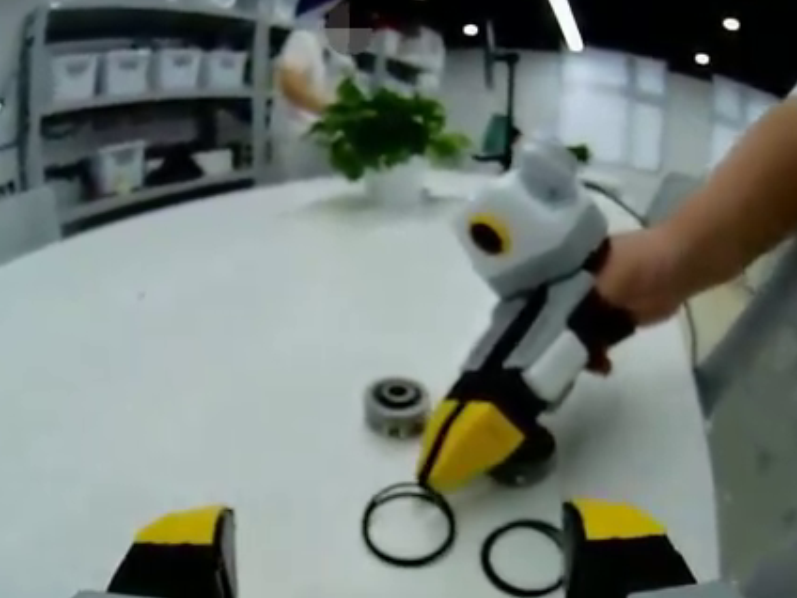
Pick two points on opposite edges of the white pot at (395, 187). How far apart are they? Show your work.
True size ~ 13.7 cm
Opposite edges: (367, 194), (424, 180)
Size in pixels = sqrt((424 - 367)**2 + (194 - 180)**2) = 59 px
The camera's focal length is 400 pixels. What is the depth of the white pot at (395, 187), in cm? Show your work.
Depth = focal length * true size / size in pixels = 400 * 13.7 / 59 = 92.9 cm
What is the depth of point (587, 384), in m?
0.290
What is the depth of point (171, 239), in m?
0.660
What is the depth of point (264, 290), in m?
0.436
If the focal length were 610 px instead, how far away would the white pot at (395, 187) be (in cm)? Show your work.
Depth = focal length * true size / size in pixels = 610 * 13.7 / 59 = 141.6 cm
